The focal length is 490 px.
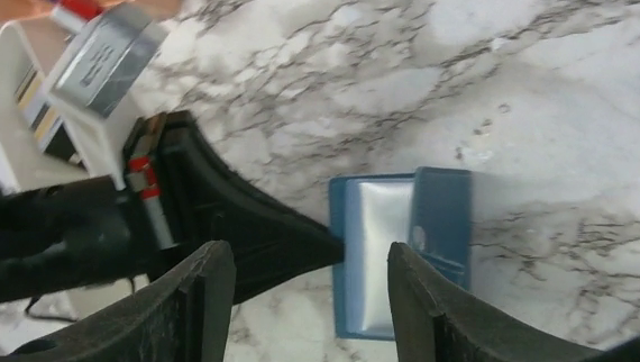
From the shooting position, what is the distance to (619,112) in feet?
0.78

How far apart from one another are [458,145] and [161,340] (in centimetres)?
23.4

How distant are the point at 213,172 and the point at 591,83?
0.643 ft

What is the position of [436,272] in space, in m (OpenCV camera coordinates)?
(0.027, 0.021, 0.113)

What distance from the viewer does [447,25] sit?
289 mm

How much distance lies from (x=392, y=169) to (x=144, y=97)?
0.867 ft

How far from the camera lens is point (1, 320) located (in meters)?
0.63

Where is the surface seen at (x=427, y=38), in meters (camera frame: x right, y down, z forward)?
(0.065, -0.086, 0.297)

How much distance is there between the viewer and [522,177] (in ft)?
0.87

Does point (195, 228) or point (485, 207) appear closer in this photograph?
point (195, 228)

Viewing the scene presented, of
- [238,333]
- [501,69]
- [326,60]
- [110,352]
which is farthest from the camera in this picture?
[238,333]

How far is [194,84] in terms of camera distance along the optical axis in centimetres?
41.6

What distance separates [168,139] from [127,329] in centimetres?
15.6

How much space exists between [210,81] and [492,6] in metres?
0.23

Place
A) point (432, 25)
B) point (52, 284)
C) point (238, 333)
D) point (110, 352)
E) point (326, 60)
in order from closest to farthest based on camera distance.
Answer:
1. point (110, 352)
2. point (52, 284)
3. point (432, 25)
4. point (326, 60)
5. point (238, 333)

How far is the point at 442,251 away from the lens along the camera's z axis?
250 mm

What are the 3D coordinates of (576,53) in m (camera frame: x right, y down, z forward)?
(0.133, -0.066, 0.250)

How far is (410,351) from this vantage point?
0.351 ft

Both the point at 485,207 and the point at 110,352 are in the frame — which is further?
the point at 485,207

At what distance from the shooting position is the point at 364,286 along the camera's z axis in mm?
274

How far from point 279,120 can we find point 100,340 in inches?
11.68

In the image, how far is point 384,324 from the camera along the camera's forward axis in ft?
0.89

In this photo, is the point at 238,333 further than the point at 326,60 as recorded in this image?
Yes
